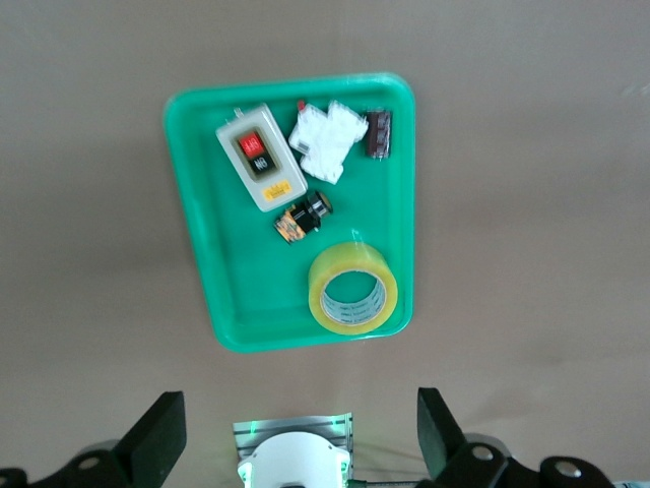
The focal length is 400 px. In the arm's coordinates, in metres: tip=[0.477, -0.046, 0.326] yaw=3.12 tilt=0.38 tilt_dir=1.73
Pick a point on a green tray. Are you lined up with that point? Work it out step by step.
Green tray: pixel (254, 275)
Spot straight below the gripper: (297, 189)
Gap right in the image: about -0.063 m
Gap up in the image: about -0.127 m
Image right, in the arm's axes = (cos(yaw), sin(yaw)) = (cos(3.12), sin(3.12)) = (-1.000, 0.022)
Image up, in the arm's axes = (-sin(yaw), cos(yaw)) = (-0.022, -1.000)
Move = gap right * image right + gap up * image up = -0.063 * (-1.000, 0.022) + (-0.127) * (-0.022, -1.000) = (0.066, 0.126) m
Goal = tip + move = (0.477, -0.046) + (0.066, 0.126) = (0.543, 0.080) m
Distance to move = sqrt(0.066^2 + 0.126^2) = 0.142 m
Lined up (within 0.02 m)? 0.142 >= 0.02, so no
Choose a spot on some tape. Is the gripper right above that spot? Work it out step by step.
Tape: pixel (341, 317)
Spot straight below the gripper: (297, 189)
Gap right in the image: about 0.047 m
Gap up in the image: about -0.178 m
Image right, in the arm's axes = (cos(yaw), sin(yaw)) = (cos(3.12), sin(3.12)) = (-1.000, 0.022)
Image up, in the arm's axes = (-sin(yaw), cos(yaw)) = (-0.022, -1.000)
Move = gap right * image right + gap up * image up = 0.047 * (-1.000, 0.022) + (-0.178) * (-0.022, -1.000) = (-0.043, 0.179) m
Goal = tip + move = (0.477, -0.046) + (-0.043, 0.179) = (0.434, 0.133) m
Distance to move = sqrt((-0.043)^2 + 0.179^2) = 0.184 m
Lined up (within 0.02 m)? 0.184 >= 0.02, so no
